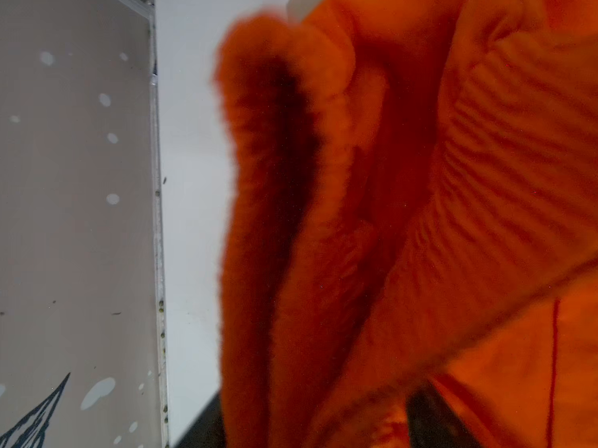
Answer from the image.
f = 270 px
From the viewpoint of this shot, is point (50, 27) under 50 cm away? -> yes
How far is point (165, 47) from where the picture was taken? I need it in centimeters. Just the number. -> 21.5
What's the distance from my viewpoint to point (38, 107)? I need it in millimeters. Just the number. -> 212
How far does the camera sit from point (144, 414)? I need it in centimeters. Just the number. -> 30.8
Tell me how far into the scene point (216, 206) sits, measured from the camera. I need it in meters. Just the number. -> 0.210
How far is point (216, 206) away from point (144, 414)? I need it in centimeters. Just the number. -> 25.0
